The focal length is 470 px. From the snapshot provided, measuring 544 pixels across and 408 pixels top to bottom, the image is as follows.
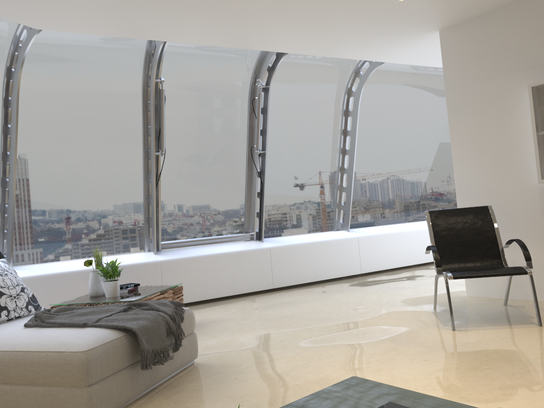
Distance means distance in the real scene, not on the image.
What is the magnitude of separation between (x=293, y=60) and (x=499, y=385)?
4.96 meters

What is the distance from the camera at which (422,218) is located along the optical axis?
28.3ft

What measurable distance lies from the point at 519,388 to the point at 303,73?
16.8ft

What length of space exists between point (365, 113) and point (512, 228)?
342cm

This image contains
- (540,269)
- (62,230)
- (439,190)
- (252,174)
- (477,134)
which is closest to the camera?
(540,269)

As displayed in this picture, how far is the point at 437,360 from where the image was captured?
10.0ft

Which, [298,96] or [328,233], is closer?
[298,96]

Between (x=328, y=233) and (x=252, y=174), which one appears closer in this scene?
(x=252, y=174)

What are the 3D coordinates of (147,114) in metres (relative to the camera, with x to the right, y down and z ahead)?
(-1.56, -1.12, 5.89)

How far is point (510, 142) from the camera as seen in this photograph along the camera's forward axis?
15.3 ft

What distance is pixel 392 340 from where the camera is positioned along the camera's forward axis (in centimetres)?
363

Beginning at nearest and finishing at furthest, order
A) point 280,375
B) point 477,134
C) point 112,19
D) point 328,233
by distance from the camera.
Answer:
1. point 280,375
2. point 112,19
3. point 477,134
4. point 328,233

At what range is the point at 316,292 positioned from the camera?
6212 mm

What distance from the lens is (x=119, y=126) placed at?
5.80 metres

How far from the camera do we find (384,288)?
19.9 feet

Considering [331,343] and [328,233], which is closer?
[331,343]

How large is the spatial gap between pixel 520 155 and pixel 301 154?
3227mm

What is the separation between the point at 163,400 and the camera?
2786 mm

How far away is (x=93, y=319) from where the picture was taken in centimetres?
299

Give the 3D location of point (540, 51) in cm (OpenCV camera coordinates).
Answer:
(251, -143, 441)

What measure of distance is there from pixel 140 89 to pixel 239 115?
138 centimetres

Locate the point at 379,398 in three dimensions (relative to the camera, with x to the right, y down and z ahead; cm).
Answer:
(57, 103, 250)

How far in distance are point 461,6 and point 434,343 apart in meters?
3.21
